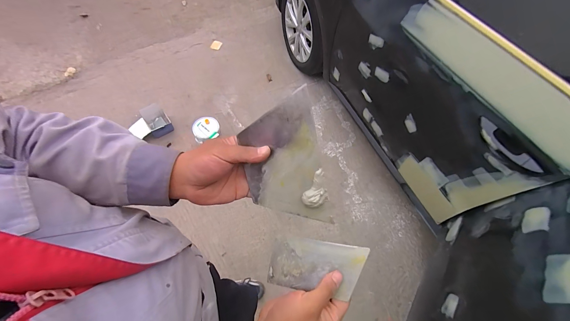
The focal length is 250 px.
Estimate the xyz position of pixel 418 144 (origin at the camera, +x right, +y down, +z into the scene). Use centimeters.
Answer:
(59.4, -7.3, 110.5)

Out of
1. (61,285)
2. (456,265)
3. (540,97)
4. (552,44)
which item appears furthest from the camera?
(552,44)

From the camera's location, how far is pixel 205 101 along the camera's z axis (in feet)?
5.834

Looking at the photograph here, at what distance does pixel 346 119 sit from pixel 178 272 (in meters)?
1.626

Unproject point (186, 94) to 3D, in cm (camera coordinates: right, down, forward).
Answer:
(-70.7, -47.4, 178.5)

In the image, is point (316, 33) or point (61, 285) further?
point (316, 33)

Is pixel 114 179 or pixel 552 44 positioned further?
pixel 552 44

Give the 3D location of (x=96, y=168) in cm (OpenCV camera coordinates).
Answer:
(-22.8, 1.0, 30.0)

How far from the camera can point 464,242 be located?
884mm

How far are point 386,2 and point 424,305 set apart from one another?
116.4 centimetres

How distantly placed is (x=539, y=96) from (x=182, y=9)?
2575mm

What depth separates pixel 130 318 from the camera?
20.7cm

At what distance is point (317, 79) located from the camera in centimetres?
190.1

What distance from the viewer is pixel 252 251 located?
1359 millimetres

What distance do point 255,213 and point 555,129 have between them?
1232 millimetres

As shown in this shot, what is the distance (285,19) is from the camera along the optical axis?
185.3cm

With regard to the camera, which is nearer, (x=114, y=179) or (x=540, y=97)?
(x=114, y=179)

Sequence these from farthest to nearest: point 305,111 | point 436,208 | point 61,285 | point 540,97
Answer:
point 436,208 > point 540,97 > point 305,111 > point 61,285

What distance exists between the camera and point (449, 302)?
76.2 centimetres

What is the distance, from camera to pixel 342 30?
4.476 feet

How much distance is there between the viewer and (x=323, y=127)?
1.731 metres

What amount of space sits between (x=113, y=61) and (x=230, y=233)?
5.413 ft

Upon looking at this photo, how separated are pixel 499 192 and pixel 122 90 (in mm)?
2246
